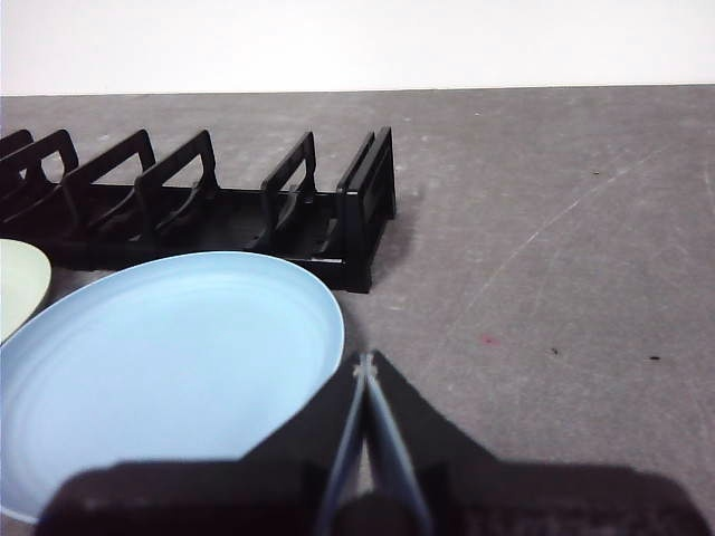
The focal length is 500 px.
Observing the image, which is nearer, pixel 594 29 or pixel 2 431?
pixel 2 431

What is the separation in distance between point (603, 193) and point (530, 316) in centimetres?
18.8

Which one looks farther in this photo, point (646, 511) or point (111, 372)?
point (111, 372)

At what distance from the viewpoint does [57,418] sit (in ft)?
0.922

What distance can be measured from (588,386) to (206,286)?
0.260 metres

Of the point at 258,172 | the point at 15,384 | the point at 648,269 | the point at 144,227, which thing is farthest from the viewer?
the point at 258,172

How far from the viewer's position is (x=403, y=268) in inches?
14.90

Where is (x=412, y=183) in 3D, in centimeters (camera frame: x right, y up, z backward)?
(4.6, 8.1, -49.4)

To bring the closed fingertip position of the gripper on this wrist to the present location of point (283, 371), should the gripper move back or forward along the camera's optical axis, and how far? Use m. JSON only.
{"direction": "forward", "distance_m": 0.165}

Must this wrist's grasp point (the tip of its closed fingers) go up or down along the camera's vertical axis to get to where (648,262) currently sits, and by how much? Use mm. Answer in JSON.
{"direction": "up", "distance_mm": 28}

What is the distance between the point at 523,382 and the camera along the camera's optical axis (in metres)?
0.278

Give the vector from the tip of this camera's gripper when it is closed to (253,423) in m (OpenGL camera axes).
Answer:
(-0.060, -0.058, -0.135)

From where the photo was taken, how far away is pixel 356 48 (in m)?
0.749

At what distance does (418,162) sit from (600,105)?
0.271 meters

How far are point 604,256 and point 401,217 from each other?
0.164m

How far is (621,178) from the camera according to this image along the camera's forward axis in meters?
0.467

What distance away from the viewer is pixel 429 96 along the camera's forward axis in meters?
0.723

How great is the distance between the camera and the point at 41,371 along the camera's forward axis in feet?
1.019

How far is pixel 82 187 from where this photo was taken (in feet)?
1.256

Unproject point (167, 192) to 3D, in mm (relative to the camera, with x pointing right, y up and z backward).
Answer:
(-163, 60, -412)

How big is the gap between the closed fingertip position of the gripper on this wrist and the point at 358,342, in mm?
184

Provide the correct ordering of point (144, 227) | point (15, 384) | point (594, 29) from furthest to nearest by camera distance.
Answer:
point (594, 29) → point (144, 227) → point (15, 384)

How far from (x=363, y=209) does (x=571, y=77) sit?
1.729ft

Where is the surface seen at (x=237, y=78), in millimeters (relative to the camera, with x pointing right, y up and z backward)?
(-207, 301, -811)

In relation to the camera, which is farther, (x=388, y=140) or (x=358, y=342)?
(x=388, y=140)

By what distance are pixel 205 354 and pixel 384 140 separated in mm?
206

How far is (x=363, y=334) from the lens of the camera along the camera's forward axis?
32.2 centimetres
